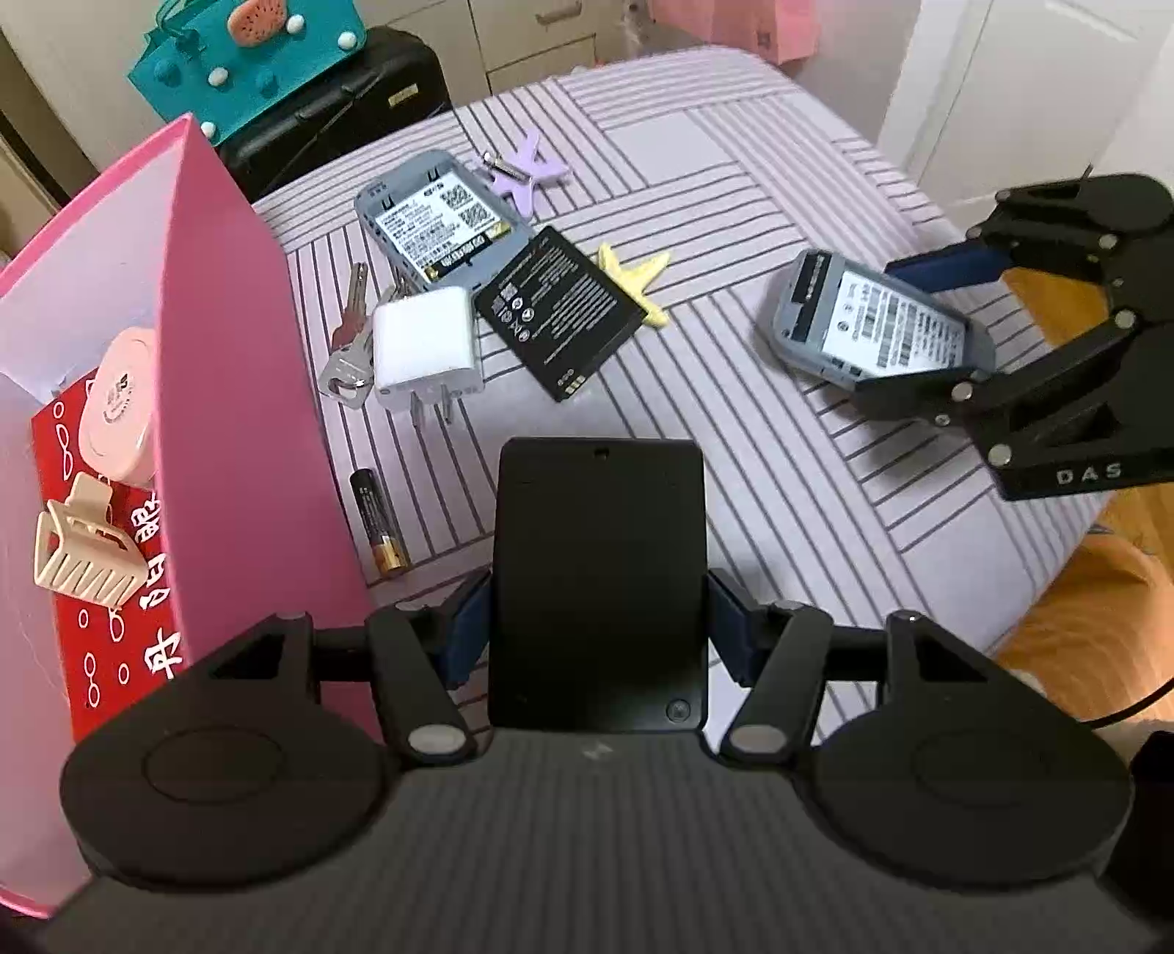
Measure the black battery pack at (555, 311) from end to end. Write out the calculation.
Real size ~ 4.9 cm
Edge pixels: (514, 353), (600, 267)
Size in pixels = sqrt((600 - 514)**2 + (353 - 267)**2) = 122 px
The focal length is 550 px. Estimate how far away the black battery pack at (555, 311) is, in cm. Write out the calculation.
Depth = focal length * real size / size in pixels = 550 * 4.9 / 122 = 22.1 cm
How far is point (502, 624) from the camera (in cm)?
14.4
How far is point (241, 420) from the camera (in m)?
0.14
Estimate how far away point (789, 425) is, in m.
0.21
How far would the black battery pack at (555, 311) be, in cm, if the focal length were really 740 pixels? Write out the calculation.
Depth = focal length * real size / size in pixels = 740 * 4.9 / 122 = 29.7 cm
